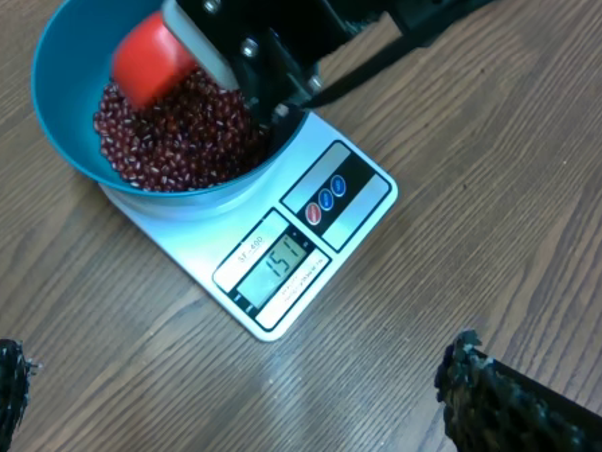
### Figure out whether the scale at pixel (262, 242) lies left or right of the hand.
Right

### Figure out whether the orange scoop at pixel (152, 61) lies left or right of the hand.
Left

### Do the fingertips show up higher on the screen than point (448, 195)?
No

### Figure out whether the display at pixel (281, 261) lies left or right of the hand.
Right

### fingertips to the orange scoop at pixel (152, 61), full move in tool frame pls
Left 4.0 centimetres, up 4.5 centimetres, forward 14.1 centimetres

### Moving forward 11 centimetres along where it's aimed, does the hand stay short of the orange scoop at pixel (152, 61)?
Yes

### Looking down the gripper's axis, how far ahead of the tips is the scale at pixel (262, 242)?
19.3 centimetres

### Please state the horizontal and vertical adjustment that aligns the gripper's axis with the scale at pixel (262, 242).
Right 1.6 centimetres, down 8.2 centimetres

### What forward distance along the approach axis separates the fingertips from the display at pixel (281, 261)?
18.5 centimetres

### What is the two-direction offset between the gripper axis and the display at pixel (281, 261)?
Right 2.9 centimetres, down 9.2 centimetres

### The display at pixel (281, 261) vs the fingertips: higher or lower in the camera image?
Higher

